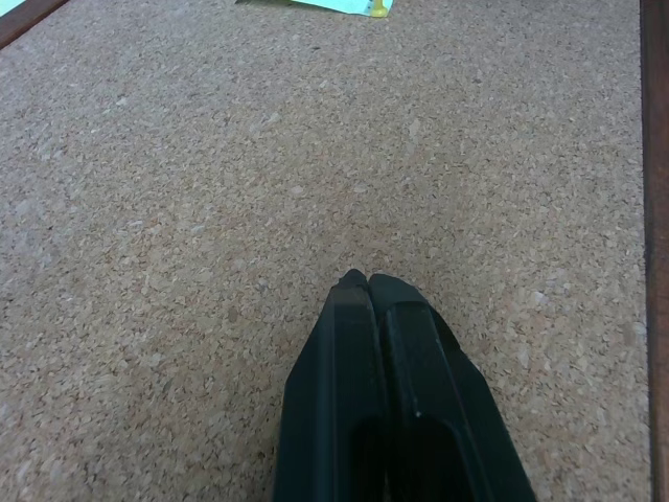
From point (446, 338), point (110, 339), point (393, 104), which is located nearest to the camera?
point (446, 338)

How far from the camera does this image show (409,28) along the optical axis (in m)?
0.170

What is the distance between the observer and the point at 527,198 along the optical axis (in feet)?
0.389

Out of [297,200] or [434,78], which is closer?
[297,200]

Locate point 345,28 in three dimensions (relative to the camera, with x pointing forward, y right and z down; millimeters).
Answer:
(172, 4, -95)

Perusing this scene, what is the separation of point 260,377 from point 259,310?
0.056ft

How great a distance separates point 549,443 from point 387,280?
47 millimetres

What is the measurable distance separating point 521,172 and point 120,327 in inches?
4.75

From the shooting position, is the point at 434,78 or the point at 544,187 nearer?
the point at 544,187

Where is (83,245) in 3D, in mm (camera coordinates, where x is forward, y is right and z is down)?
(118, -74, -2)

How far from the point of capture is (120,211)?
4.88 inches

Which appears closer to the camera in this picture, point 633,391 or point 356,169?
point 633,391

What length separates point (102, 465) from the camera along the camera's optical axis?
87 millimetres

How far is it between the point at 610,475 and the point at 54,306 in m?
0.135

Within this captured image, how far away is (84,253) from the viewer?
0.116 meters

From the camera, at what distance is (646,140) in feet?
0.422

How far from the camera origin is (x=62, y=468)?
0.285 feet

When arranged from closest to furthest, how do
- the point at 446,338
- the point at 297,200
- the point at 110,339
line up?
the point at 446,338
the point at 110,339
the point at 297,200

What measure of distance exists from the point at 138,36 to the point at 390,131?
126 mm

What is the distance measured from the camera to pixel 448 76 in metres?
0.151

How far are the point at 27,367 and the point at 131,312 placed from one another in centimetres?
2.7

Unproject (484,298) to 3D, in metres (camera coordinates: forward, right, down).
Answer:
(0.102, 0.037, 0.011)

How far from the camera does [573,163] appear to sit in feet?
0.409
